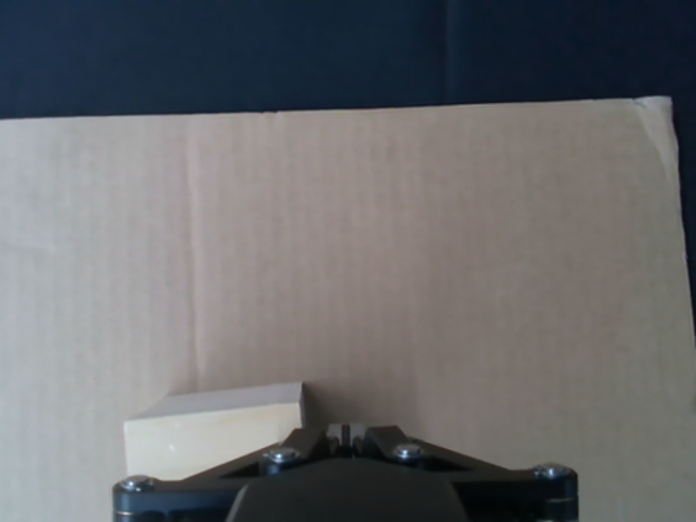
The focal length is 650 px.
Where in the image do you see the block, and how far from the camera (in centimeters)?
[216, 425], 22.6 centimeters

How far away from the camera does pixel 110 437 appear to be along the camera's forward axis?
28.4 cm

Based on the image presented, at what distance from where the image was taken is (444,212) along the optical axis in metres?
0.299

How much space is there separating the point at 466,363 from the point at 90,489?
0.170 meters

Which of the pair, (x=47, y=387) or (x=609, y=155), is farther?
(x=609, y=155)

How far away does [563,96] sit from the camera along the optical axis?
0.309 meters

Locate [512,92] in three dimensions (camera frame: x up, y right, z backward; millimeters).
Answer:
(80, 78, -308)

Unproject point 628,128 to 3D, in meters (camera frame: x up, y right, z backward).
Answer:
(0.062, 0.132, -0.307)

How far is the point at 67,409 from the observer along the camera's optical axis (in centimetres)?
28.4

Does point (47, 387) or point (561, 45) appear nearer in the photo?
point (47, 387)

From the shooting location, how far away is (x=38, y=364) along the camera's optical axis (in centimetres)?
28.4

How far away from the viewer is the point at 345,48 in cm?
30.5

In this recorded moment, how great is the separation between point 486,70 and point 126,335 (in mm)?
204

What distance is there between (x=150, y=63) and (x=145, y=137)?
0.035 meters

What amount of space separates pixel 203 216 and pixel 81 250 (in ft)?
0.177

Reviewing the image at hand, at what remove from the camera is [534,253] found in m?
0.300

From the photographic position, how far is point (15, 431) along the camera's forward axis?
0.924 feet
